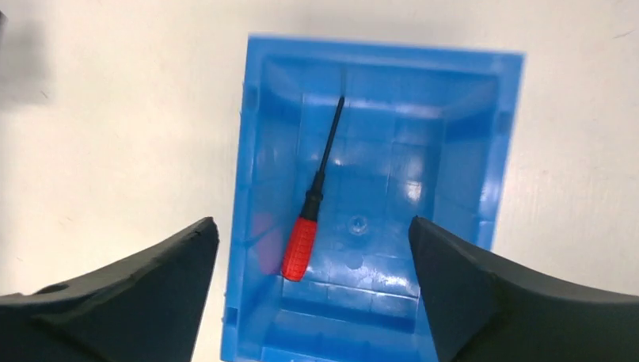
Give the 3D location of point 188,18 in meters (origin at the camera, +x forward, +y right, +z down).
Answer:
(0.320, -0.122, -0.152)

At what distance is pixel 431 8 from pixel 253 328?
291mm

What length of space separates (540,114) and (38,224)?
49.7 cm

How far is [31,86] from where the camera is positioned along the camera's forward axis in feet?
1.15

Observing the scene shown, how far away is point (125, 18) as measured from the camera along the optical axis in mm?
330

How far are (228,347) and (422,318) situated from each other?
16.2 centimetres

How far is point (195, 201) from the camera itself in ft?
1.08

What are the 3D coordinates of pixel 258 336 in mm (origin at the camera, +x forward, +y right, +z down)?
(261, -47, 120)

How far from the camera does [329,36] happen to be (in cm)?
30.0

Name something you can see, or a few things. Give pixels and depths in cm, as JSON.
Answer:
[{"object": "bin", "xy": [507, 150], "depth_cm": 18.4}]

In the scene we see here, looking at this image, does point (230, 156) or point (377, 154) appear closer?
point (377, 154)

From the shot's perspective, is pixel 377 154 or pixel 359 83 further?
pixel 377 154

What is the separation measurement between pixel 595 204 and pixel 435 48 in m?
0.21

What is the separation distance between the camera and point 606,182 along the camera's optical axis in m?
0.28

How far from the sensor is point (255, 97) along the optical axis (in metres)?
0.20

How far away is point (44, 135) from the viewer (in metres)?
0.35

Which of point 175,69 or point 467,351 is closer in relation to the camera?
point 467,351

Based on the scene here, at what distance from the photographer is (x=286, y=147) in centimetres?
27.2
